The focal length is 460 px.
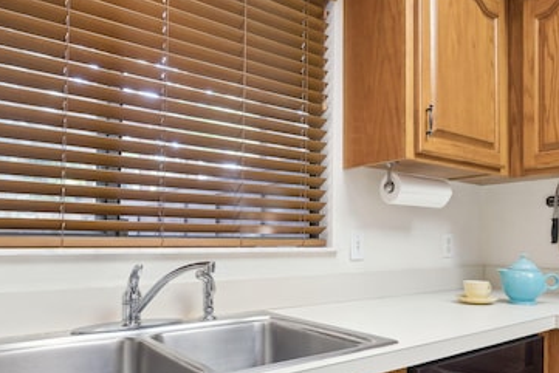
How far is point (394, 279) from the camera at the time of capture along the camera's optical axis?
5.86 feet

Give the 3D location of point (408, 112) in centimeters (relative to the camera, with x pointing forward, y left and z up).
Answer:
(148, -42, 23)

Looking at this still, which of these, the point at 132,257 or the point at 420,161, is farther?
the point at 420,161

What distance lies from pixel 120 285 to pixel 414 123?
1.01 m

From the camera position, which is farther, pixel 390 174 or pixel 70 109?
pixel 390 174

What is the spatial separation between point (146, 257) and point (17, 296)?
31 cm

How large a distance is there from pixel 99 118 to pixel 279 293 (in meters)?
0.73

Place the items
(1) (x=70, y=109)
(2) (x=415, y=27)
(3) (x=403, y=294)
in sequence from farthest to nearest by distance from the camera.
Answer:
(3) (x=403, y=294)
(2) (x=415, y=27)
(1) (x=70, y=109)

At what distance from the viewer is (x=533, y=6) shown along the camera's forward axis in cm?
180

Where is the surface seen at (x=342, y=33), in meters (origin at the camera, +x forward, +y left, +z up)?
(1.78, -0.25, 0.56)

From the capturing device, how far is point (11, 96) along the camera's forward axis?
46.8 inches

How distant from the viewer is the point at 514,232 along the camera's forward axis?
2.04m

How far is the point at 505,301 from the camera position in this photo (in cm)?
162

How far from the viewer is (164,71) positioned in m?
1.41

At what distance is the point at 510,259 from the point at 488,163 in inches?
24.6

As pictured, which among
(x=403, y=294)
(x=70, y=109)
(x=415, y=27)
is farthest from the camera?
(x=403, y=294)

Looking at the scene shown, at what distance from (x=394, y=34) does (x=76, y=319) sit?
127 centimetres

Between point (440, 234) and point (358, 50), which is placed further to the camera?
point (440, 234)

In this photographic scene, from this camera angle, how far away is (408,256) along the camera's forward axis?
6.13 ft

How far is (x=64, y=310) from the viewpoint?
1170mm

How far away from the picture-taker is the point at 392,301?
5.43ft

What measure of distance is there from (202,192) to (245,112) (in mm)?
312

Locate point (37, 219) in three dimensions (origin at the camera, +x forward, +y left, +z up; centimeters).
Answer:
(119, 58, -9)
